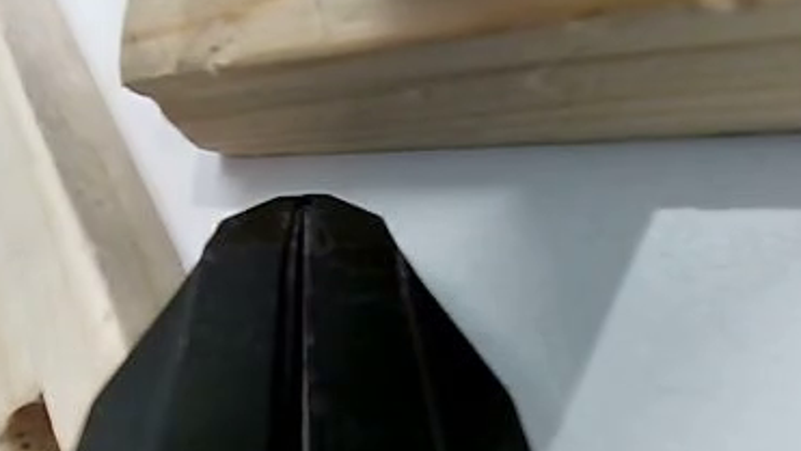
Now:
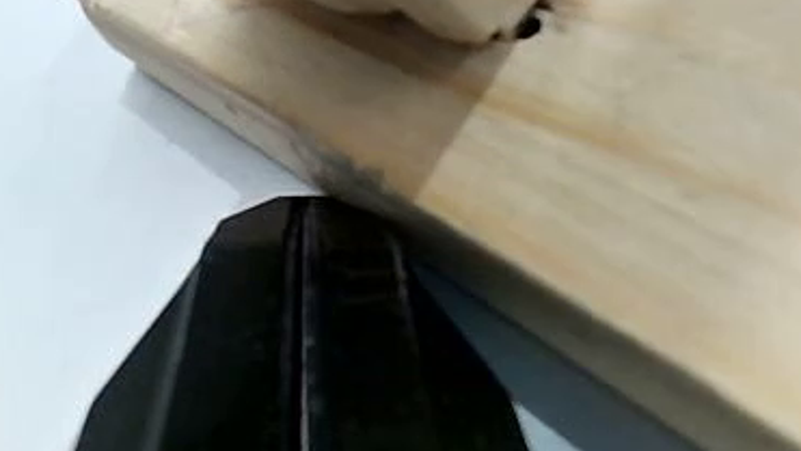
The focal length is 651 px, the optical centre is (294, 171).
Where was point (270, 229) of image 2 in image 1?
on the gripper
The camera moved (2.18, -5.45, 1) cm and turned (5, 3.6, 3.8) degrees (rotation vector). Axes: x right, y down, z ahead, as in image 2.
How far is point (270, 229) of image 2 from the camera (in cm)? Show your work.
In image 1: it moves with the camera, so can't triangulate
Estimated depth ≈ 8.3 cm
